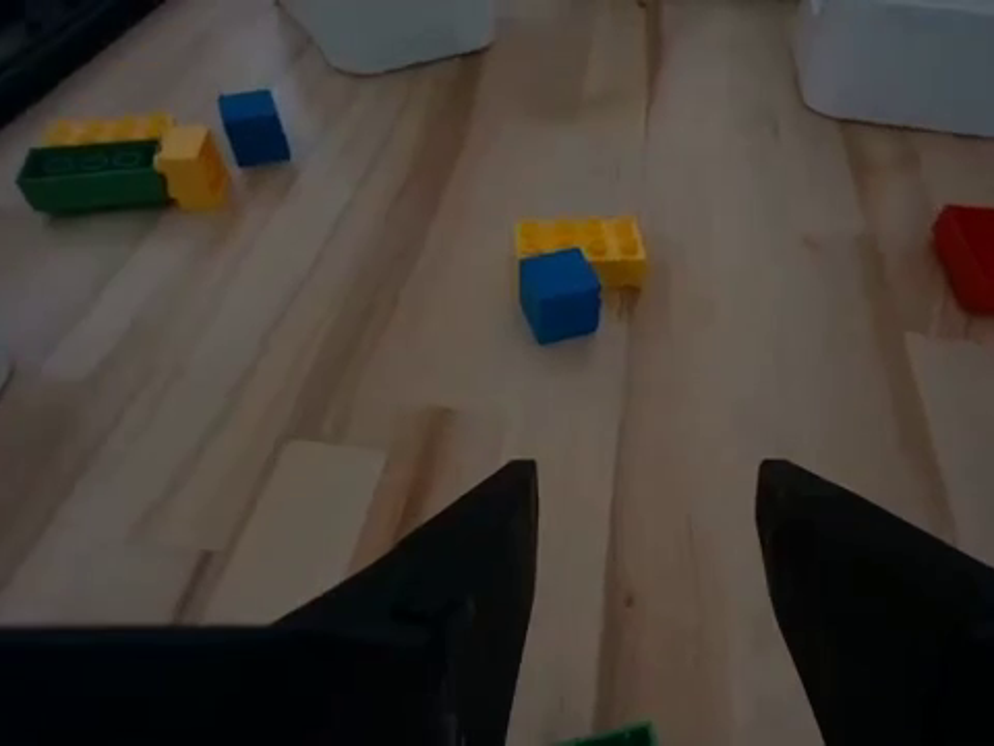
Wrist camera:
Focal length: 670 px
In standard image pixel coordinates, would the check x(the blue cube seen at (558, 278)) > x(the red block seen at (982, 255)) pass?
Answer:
No
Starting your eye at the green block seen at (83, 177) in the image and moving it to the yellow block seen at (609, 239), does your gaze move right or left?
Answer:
Right
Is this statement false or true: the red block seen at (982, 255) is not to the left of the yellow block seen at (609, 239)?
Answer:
True
